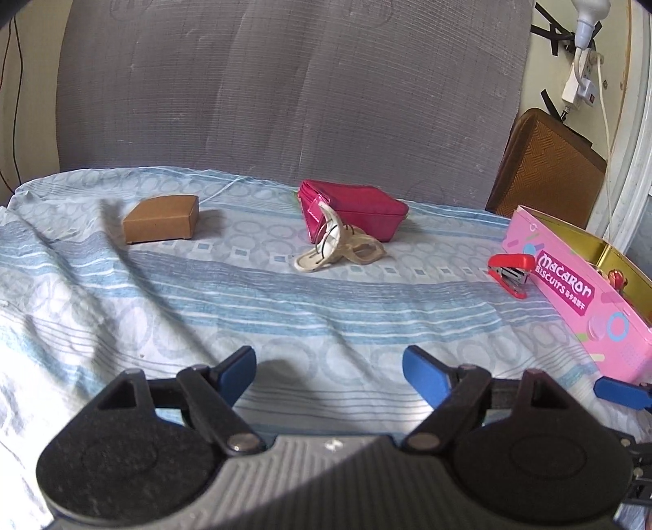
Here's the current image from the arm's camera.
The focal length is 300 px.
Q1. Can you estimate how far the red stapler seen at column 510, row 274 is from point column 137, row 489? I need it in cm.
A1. about 35.5 centimetres

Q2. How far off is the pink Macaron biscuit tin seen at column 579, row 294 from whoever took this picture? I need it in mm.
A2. about 253 millimetres

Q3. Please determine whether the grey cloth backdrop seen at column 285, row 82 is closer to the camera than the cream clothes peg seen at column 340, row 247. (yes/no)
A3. no

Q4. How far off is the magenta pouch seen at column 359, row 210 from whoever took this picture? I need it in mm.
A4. about 284 millimetres

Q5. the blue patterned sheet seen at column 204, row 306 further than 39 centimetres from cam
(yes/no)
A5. no

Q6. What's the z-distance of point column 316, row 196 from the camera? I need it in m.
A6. about 0.280 metres

